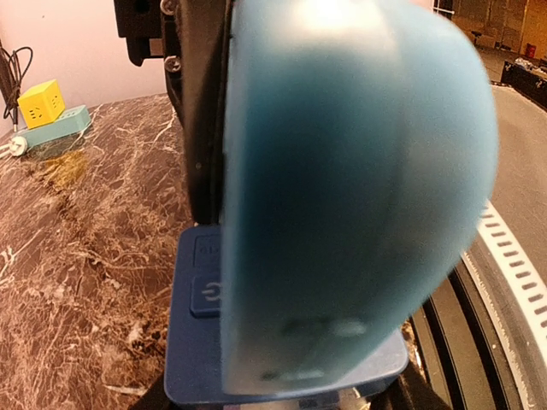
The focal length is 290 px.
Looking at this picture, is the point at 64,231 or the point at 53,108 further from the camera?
the point at 53,108

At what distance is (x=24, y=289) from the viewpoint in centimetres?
17.8

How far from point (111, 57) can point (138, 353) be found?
60.9 centimetres

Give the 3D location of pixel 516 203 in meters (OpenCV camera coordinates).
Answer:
(0.249, -0.002, 0.218)

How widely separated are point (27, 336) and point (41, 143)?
0.388 m

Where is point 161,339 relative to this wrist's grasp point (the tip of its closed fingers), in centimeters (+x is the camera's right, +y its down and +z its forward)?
(-6.5, 2.6, 6.3)

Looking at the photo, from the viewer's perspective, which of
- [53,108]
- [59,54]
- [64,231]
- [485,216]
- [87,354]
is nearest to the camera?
[87,354]

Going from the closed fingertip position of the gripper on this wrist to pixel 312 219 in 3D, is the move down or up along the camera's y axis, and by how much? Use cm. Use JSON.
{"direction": "up", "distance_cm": 5.3}

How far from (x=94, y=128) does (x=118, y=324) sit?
0.368m

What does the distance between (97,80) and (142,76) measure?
0.118 meters

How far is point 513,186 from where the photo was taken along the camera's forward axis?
238 mm

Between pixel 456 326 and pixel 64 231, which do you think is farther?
pixel 64 231

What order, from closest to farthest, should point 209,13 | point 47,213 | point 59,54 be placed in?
point 209,13 < point 47,213 < point 59,54

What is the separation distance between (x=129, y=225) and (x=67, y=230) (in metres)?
0.071

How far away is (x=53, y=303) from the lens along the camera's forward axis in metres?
0.171

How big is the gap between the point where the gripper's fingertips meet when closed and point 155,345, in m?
0.095

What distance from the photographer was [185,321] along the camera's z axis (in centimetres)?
6.8

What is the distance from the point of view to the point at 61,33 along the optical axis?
46.4 centimetres

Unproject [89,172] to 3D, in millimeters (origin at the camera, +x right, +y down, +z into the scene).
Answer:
(-210, -39, 304)

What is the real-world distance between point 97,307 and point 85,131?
351mm

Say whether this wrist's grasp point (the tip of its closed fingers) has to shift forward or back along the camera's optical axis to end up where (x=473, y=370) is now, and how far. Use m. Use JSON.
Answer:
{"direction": "forward", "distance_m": 0.029}

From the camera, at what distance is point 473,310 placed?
5.96 inches

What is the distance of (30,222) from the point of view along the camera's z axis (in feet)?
0.797

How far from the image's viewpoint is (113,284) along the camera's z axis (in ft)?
0.611

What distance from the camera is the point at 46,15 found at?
429mm

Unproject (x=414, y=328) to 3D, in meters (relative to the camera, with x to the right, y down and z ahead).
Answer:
(0.089, 0.073, 0.150)

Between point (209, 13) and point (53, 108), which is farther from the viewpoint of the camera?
point (53, 108)
